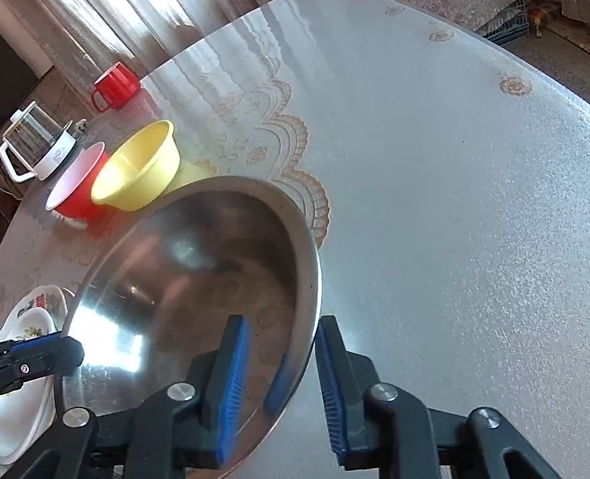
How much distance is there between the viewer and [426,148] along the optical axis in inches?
8.20

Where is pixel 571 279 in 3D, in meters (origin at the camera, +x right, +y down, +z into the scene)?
(0.129, 0.019, 0.123)

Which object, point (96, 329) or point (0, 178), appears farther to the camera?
point (0, 178)

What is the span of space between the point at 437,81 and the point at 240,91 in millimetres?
248

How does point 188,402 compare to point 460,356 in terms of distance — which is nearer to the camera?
point 188,402

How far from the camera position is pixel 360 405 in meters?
0.078

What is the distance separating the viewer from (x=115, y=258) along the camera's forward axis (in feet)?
0.666

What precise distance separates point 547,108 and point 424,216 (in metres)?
0.128

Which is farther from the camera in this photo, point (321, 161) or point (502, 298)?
point (321, 161)

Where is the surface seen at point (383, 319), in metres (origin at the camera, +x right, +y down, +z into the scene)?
(0.042, 0.038, 0.159)

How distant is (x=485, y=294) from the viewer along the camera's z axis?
5.54 inches

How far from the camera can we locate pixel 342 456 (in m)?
0.068

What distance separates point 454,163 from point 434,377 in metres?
0.125

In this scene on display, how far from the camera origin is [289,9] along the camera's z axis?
0.559 meters

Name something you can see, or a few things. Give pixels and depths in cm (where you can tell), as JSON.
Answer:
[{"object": "red mug", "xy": [115, 86], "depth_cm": 64.8}, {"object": "glass kettle", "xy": [33, 143]}, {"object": "red bowl", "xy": [76, 189], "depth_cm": 34.6}, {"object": "yellow bowl", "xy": [137, 169]}, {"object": "large steel bowl", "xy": [197, 284], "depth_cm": 21.0}, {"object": "round table", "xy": [485, 206], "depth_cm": 16.5}]

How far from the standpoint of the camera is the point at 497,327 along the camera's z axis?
0.130 m

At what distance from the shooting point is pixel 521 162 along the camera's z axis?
0.168 metres

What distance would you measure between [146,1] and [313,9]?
57.37 inches
